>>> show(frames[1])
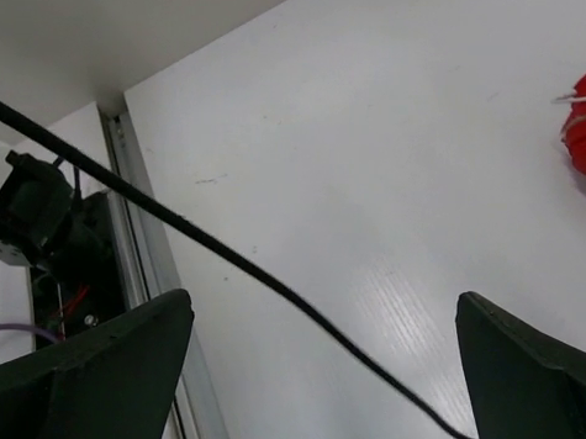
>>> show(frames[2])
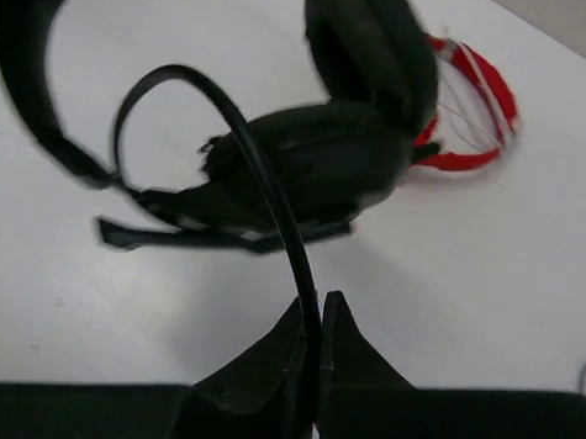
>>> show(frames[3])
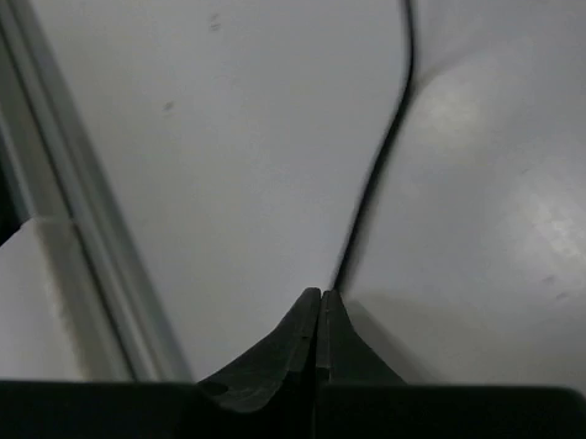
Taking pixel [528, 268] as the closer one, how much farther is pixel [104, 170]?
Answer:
The gap is 10.7cm.
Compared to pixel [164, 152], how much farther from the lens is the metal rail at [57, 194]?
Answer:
Just about 3.8cm.
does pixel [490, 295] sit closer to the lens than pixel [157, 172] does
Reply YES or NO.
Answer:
YES
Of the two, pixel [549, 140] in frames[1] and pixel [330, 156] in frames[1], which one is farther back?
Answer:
Pixel [330, 156] in frames[1], by depth.
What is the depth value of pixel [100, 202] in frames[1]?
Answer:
Its depth is about 60.6cm.
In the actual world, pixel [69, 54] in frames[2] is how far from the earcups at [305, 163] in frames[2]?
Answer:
Best guess: 45.2cm.
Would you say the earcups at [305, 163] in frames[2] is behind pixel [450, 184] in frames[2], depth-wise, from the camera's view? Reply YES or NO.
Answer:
NO
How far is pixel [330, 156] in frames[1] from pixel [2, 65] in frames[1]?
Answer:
Roughly 46.0cm.
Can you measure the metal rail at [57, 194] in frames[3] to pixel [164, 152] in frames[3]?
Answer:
7.4cm or so.
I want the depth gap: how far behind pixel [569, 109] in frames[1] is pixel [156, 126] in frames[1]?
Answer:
My estimate is 22.0cm.
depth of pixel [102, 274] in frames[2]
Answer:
Somewhere near 44.4cm.
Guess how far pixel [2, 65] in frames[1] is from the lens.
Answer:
67.3cm from the camera.
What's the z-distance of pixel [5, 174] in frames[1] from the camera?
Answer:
I'd estimate 43.5cm.
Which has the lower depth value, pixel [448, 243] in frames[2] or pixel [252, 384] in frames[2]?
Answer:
Pixel [252, 384] in frames[2] is closer to the camera.
